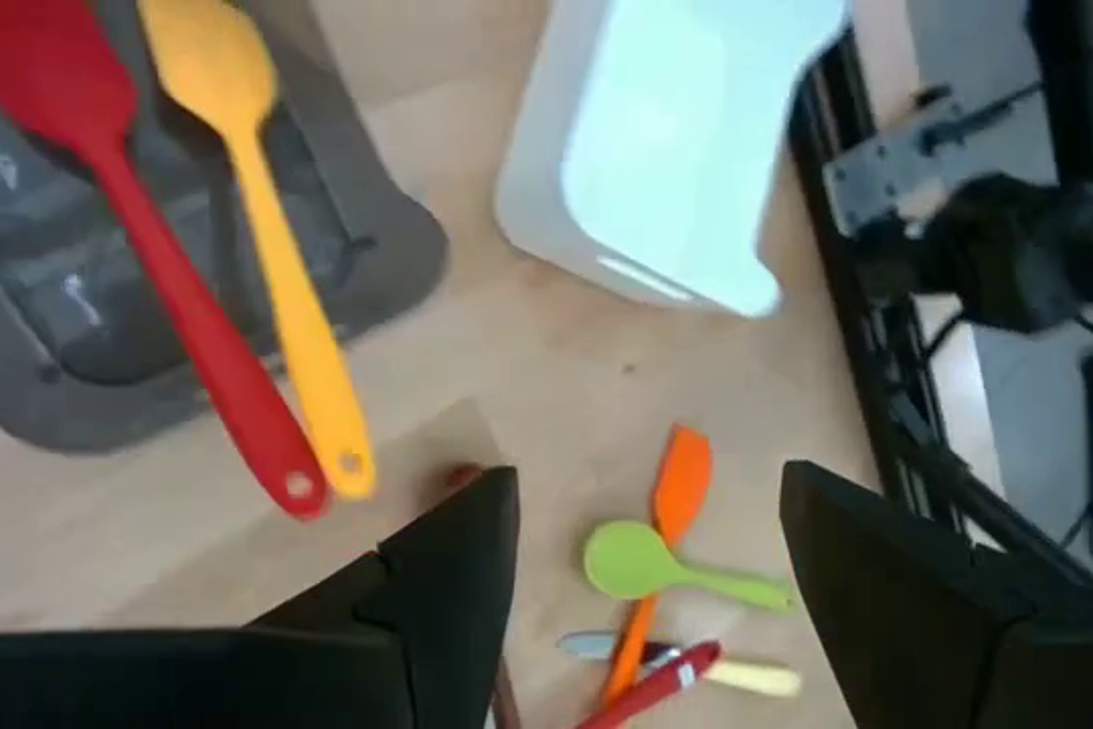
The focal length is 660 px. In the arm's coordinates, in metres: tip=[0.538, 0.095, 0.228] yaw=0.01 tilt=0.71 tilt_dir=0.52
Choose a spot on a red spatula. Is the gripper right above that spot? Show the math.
Red spatula: pixel (41, 57)
Where the gripper would land: (305, 406)
Offset right in the picture ≈ -0.087 m
Offset up in the picture ≈ 0.123 m
Picture right, in the arm's axes = (cos(yaw), sin(yaw)) = (cos(0.01), sin(0.01)) = (1.000, 0.010)
Picture up, in the arm's axes = (-sin(yaw), cos(yaw)) = (-0.010, 1.000)
Move = offset right × picture right + offset up × picture up = -0.087 × (1.000, 0.010) + 0.123 × (-0.010, 1.000) = (-0.088, 0.122) m
New position = tip + move = (0.538, 0.095) + (-0.088, 0.122) = (0.450, 0.217) m
Length of the move = √((-0.088)² + 0.122²) = 0.150 m
Lined up (within 0.02 m)? 0.150 ≥ 0.02, so no
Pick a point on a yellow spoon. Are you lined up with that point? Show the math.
Yellow spoon: pixel (217, 71)
Where the gripper would land: (305, 406)
Offset right in the picture ≈ -0.037 m
Offset up in the picture ≈ 0.128 m
Picture right, in the arm's axes = (cos(yaw), sin(yaw)) = (cos(0.01), sin(0.01)) = (1.000, 0.010)
Picture up, in the arm's axes = (-sin(yaw), cos(yaw)) = (-0.010, 1.000)
Move = offset right × picture right + offset up × picture up = -0.037 × (1.000, 0.010) + 0.128 × (-0.010, 1.000) = (-0.038, 0.128) m
New position = tip + move = (0.538, 0.095) + (-0.038, 0.128) = (0.500, 0.223) m
Length of the move = √((-0.038)² + 0.128²) = 0.134 m
Lined up (within 0.02 m)? 0.134 ≥ 0.02, so no
